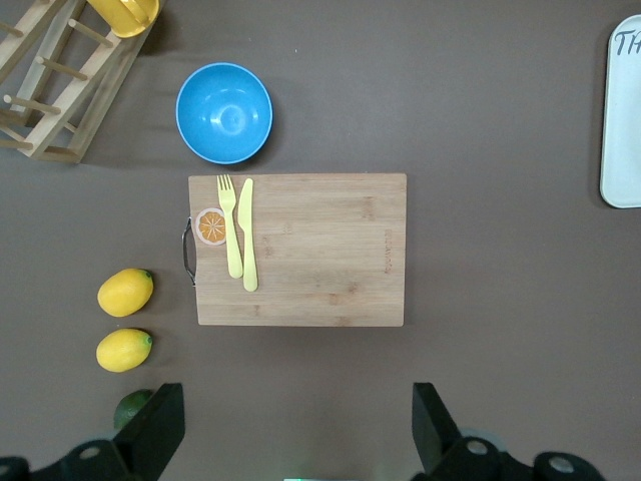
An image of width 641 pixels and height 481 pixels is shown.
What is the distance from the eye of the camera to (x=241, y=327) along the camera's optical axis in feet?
2.08

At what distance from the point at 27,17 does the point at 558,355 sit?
920 mm

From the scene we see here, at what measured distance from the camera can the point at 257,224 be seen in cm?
59.3

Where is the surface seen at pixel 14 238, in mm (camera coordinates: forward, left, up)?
(625, 503, 9)

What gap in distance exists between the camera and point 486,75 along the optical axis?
1.835ft

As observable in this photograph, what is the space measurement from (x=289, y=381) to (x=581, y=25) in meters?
0.69

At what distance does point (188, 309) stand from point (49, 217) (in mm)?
265

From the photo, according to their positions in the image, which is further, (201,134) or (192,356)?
(192,356)

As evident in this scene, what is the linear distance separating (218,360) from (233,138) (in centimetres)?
35.9

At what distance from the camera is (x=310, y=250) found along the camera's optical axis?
59.6 centimetres

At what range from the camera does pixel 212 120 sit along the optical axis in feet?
1.85

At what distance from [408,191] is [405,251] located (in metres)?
0.09

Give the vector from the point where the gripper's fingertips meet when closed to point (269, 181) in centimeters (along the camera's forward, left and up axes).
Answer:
(41.8, 7.1, 15.6)

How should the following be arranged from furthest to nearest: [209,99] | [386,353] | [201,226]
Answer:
[386,353]
[201,226]
[209,99]

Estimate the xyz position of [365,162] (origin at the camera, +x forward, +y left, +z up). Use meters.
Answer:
(0.585, -0.062, 0.123)

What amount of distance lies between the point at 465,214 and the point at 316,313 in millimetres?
275

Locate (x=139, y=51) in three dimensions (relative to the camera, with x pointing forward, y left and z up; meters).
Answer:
(0.571, 0.273, 0.286)

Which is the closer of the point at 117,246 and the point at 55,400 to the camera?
the point at 117,246

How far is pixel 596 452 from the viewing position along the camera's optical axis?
2.127ft

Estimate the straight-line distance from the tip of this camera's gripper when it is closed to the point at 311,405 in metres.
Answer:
0.53

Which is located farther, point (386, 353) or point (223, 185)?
point (386, 353)

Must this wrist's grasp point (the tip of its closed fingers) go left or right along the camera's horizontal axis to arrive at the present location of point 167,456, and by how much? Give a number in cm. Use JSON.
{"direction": "left", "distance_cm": 4.4}

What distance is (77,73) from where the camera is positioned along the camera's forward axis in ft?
1.63

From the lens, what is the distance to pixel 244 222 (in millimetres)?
589

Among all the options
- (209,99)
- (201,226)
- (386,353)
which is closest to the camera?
(209,99)

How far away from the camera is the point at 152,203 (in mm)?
607

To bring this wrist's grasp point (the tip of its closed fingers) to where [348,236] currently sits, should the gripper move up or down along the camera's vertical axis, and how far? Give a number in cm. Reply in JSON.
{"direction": "up", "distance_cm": 7.4}
